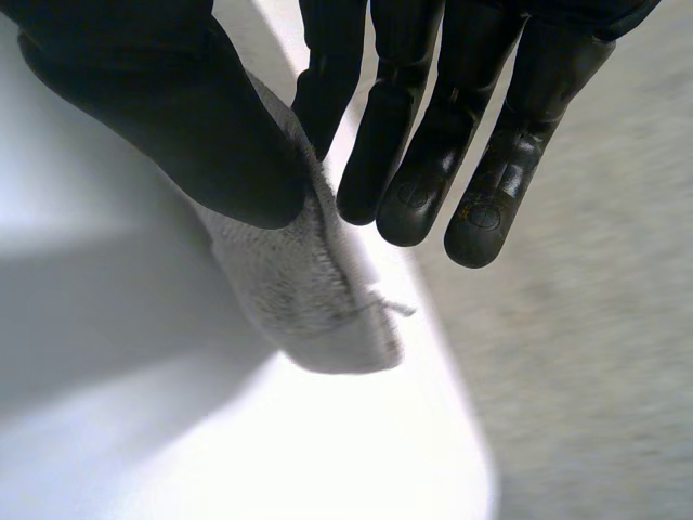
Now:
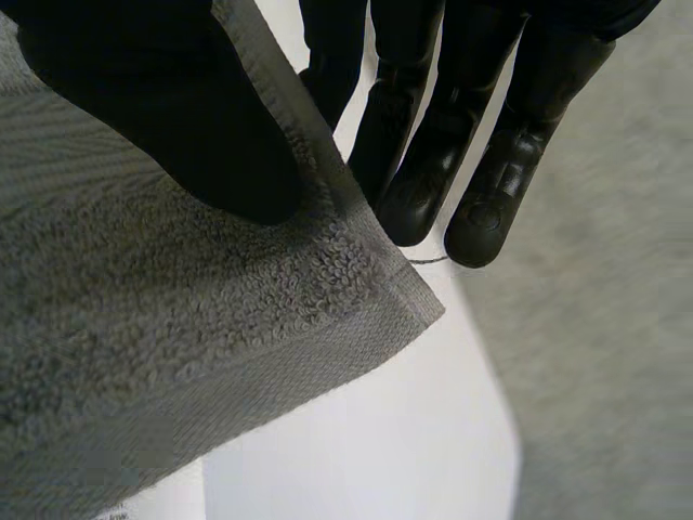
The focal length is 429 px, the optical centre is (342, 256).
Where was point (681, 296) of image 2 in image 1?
[629, 348]
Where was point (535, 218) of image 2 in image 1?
[507, 277]
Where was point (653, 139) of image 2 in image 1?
[602, 216]
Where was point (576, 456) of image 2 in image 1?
[545, 490]
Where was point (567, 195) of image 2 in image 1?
[534, 259]
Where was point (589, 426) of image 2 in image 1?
[556, 462]
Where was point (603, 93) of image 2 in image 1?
[561, 176]
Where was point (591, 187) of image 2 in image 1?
[553, 253]
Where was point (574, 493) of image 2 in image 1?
out of view
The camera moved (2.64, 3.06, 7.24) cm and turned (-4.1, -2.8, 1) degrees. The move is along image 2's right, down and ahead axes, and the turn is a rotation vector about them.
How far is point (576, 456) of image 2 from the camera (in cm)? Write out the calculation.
In image 1: (545, 490)
Lens distortion: small
With the camera's turn undone = (545, 490) rotated by (4.1, 2.8, -1) degrees = (567, 453)
Disparity in x = 567 - 576 = -9 px, too small to triangulate
Depth by eye ≈ 57.3 cm
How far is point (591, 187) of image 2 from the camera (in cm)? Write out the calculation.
In image 1: (553, 253)
Lens distortion: small
With the camera's turn undone = (553, 253) rotated by (4.1, 2.8, -1) degrees = (580, 218)
Disparity in y = 218 - 187 = 31 px
Pixels from centre = 218 - 256 = -38 px
Depth = (focal length * move down - pixels from centre * move ahead) / disparity = (429 * 3.06 - (-38) * 7.24) / 31 = (1312.74 - (-275.12)) / 31 = 1587.86 / 31 = 51.2 cm
